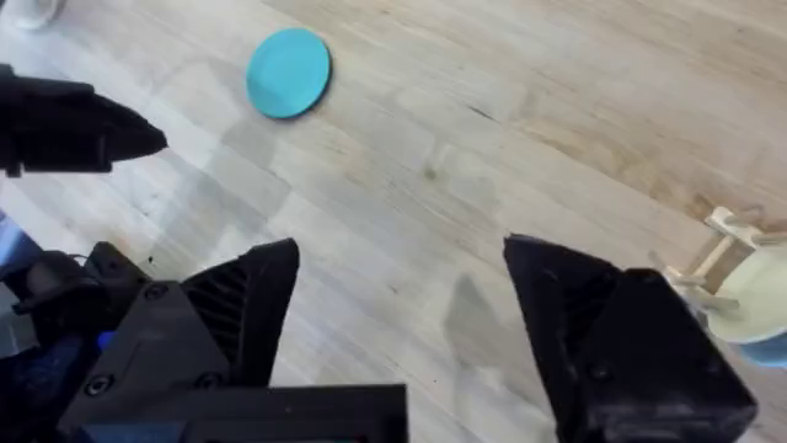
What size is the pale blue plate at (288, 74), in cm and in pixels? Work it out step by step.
Real size ~ 11.5 cm
Edge pixels: (255, 106), (321, 40)
Size in the image = sqrt((321 - 255)**2 + (106 - 40)**2) = 93 px
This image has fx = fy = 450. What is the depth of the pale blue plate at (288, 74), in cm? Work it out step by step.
Depth = focal length * real size / size in the image = 450 * 11.5 / 93 = 55.6 cm
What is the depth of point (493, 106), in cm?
48.0
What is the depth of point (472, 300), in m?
0.457
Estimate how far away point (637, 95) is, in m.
0.440
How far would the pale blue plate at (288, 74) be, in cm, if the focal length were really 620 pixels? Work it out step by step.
Depth = focal length * real size / size in the image = 620 * 11.5 / 93 = 76.7 cm
